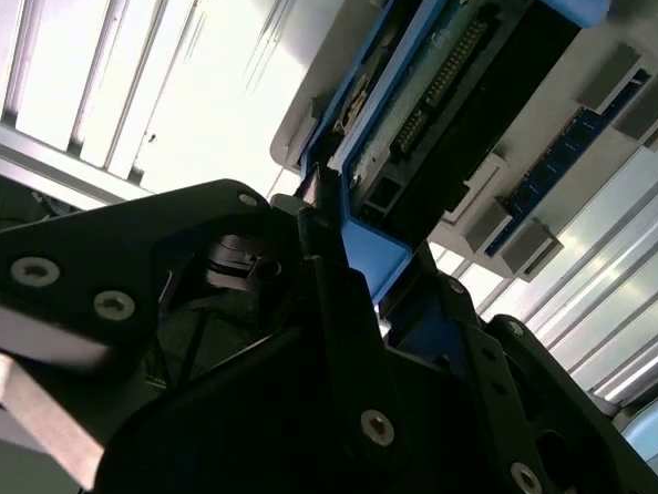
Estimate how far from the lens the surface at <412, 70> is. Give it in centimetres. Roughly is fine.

Approximately 12 cm

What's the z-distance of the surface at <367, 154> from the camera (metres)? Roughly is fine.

Approximately 0.13 m

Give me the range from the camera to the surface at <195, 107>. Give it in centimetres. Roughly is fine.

Approximately 27 cm

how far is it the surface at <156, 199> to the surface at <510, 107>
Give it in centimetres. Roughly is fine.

Approximately 8 cm

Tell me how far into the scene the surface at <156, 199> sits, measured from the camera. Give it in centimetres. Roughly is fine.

Approximately 9 cm

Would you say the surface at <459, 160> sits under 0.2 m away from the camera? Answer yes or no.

Yes

